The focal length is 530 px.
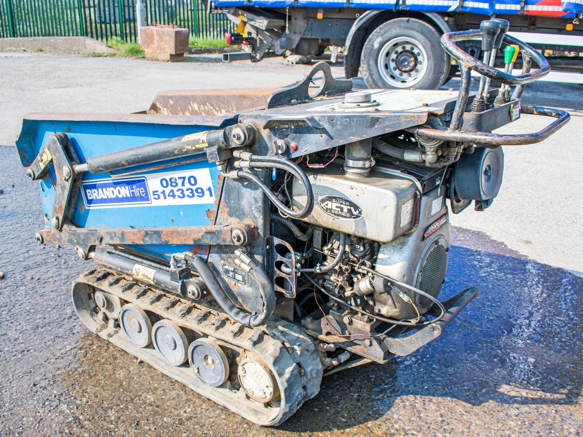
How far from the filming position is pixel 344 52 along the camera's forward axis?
32.2ft

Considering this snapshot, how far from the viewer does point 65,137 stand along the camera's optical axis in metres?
3.41

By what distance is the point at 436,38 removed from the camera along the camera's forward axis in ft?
28.9

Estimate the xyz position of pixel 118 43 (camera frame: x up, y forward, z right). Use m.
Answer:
(5.48, 16.59, -5.43)

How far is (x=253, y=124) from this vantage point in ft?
8.74

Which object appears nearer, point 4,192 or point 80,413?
point 80,413

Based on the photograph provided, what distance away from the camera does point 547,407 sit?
3.03 metres

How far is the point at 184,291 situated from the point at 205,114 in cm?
135

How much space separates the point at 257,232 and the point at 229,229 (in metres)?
0.15

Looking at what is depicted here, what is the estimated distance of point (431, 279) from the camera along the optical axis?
303cm

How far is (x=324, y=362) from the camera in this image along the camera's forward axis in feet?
9.77

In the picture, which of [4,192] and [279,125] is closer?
[279,125]

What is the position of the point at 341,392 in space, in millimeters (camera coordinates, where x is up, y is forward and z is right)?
(-1022, 3103, 291)

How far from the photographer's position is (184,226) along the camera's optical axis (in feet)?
10.1

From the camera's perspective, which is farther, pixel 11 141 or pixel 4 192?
pixel 11 141

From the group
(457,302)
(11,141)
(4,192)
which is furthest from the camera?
(11,141)

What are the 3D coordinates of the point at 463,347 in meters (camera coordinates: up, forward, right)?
(-0.88, 3.59, 1.17)

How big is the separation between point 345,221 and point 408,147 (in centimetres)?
52

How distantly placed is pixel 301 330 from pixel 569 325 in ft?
7.04

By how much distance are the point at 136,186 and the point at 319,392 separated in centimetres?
164

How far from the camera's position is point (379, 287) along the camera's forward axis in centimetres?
271

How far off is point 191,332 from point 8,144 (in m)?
6.00

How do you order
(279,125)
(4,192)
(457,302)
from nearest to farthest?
(279,125)
(457,302)
(4,192)
